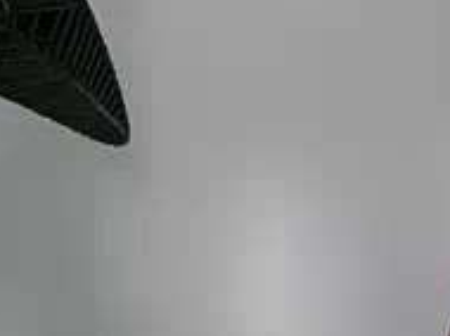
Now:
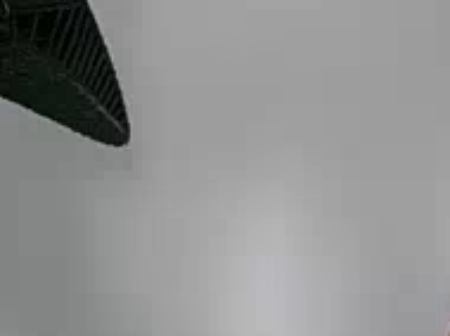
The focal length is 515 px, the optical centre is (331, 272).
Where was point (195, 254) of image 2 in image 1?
[199, 213]
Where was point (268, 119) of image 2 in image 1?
[270, 75]
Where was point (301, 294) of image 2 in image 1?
[307, 259]
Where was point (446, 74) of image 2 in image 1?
[449, 35]
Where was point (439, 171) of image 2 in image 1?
[443, 136]
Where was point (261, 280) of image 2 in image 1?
[266, 243]
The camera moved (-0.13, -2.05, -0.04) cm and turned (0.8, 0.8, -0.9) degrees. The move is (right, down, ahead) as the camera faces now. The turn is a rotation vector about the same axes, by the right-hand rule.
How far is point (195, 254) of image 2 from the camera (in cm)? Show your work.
In image 1: (199, 213)
Lens distortion: small
Corrected for the turn = (199, 213) rotated by (-0.8, -0.8, 0.9) degrees = (192, 218)
Disparity in y = 218 - 254 = -36 px
Pixels from centre = 218 - 272 = -54 px
Depth = (focal length * move down - pixels from centre * move ahead) / disparity = (515 * (-2.05) - (-54) * (-0.04)) / (-36) = (-1055.75 - 2.16) / (-36) = -1057.91 / (-36) = 29.4 cm
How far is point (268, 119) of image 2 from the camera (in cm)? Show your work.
In image 1: (270, 75)
Lens distortion: small
Corrected for the turn = (270, 75) rotated by (-0.8, -0.8, 0.9) degrees = (266, 82)
Disparity in y = 82 - 119 = -37 px
Pixels from centre = 82 - 272 = -190 px
Depth = (focal length * move down - pixels from centre * move ahead) / disparity = (515 * (-2.05) - (-190) * (-0.04)) / (-37) = (-1055.75 - 7.6) / (-37) = -1063.35 / (-37) = 28.7 cm
